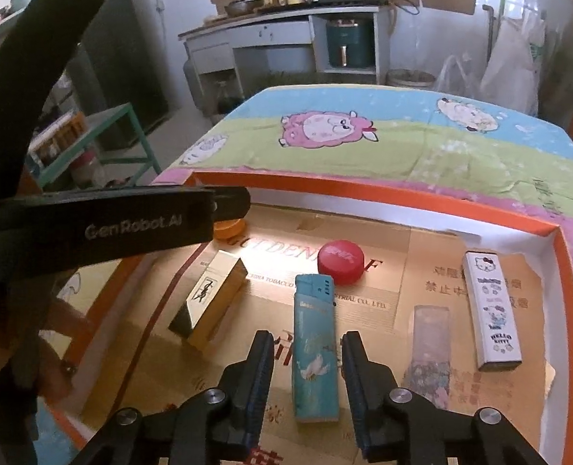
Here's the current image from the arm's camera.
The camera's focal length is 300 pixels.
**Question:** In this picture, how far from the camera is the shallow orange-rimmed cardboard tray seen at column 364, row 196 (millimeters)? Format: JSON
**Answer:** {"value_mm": 204}

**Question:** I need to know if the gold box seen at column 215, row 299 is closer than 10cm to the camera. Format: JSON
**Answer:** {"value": false}

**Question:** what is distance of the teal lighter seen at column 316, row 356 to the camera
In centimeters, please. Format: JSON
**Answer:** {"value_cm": 13.8}

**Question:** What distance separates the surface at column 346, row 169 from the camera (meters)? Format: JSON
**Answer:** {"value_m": 0.271}

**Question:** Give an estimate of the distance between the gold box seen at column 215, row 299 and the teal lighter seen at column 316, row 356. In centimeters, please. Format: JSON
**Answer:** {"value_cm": 6.8}

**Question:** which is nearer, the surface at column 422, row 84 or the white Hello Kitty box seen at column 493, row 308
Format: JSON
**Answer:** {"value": "white Hello Kitty box seen at column 493, row 308"}

